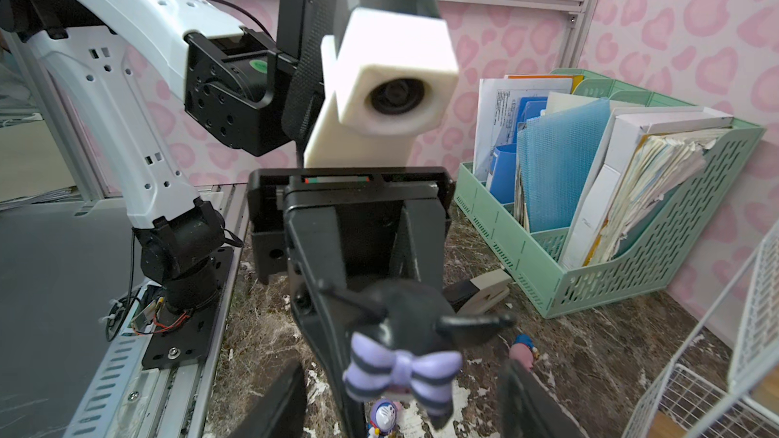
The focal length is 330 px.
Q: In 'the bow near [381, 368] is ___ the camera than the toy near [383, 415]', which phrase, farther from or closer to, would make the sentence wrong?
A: Farther from.
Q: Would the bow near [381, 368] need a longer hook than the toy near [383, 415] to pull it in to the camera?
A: No.
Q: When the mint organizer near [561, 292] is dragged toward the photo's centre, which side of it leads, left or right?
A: Left.
